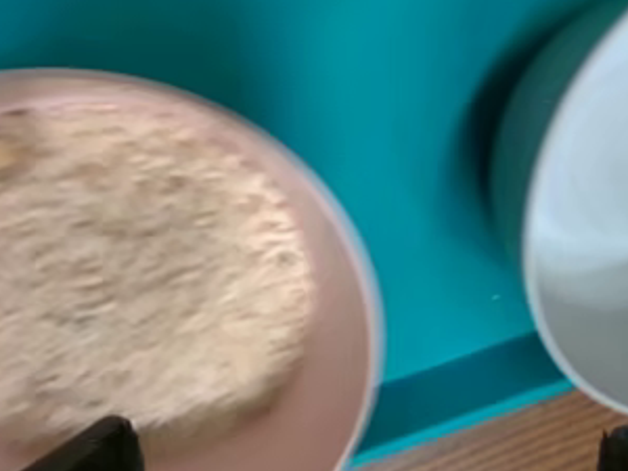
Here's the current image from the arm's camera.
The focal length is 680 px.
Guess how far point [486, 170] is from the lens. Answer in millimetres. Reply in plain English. About 190 mm.
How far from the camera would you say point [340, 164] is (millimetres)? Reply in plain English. The camera is 182 mm from point [340, 164].
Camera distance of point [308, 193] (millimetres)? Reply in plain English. 151 mm.
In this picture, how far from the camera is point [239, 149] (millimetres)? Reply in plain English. Estimated at 157 mm.
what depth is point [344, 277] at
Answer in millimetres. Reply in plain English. Estimated at 155 mm.
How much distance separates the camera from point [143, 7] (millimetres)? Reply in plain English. Estimated at 162 mm.
